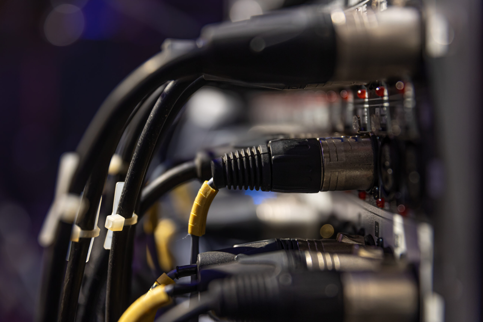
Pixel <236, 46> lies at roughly 11.3 centimetres from the camera.
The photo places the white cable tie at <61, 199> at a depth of 14.1 centimetres.
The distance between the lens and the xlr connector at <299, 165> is 13.1 centimetres.
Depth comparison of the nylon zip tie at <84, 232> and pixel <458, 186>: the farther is the nylon zip tie at <84, 232>.
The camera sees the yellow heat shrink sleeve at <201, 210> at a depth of 15.1 centimetres.
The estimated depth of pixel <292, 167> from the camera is 13.1 centimetres.
